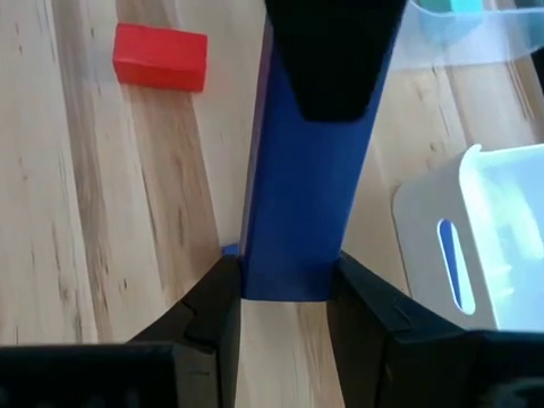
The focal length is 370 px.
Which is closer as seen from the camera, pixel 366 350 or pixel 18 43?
pixel 366 350

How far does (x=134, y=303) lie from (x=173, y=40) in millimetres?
175

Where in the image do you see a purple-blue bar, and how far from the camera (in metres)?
[300, 194], 0.088 metres

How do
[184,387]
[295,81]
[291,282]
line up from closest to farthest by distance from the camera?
[184,387] < [295,81] < [291,282]

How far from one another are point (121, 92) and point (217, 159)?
0.269 feet

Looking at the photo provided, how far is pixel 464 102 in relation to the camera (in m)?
0.330

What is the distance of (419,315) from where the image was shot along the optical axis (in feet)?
0.227

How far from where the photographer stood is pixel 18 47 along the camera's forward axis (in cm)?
23.7

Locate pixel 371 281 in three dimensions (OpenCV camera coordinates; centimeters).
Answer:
(2.2, 1.7, 8.4)

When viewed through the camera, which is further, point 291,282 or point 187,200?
point 187,200

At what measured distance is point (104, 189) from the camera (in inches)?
9.36

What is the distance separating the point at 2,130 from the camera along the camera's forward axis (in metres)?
0.226

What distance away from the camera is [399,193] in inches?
11.19

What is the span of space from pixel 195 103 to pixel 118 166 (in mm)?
71

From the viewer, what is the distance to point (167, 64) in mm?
234

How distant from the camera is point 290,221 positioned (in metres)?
0.090

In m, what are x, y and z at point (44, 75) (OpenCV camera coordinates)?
(-0.156, -0.089, 0.239)

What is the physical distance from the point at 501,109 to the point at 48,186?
374 millimetres
